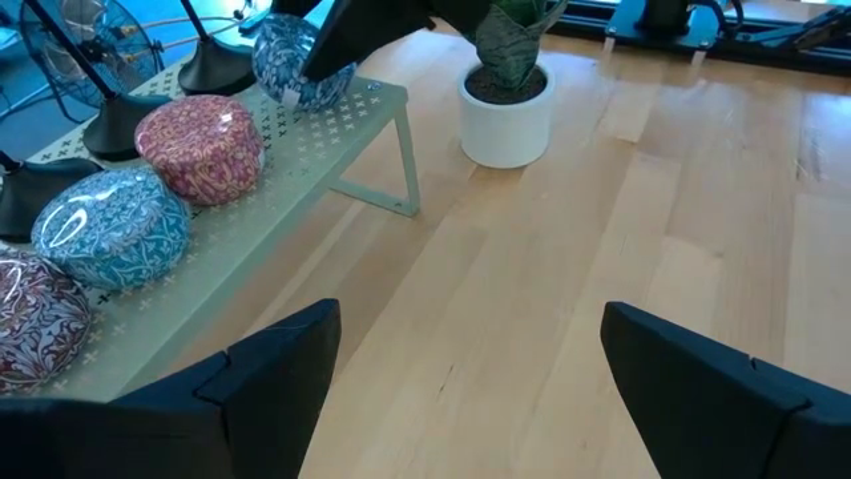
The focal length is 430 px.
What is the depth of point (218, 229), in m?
0.244
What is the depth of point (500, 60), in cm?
36.9
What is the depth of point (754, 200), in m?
0.393
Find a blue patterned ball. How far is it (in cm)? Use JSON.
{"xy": [287, 33], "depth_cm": 26.2}
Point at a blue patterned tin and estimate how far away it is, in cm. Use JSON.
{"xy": [111, 230], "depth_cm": 19.9}
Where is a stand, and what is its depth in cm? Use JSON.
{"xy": [217, 73], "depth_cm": 32.8}
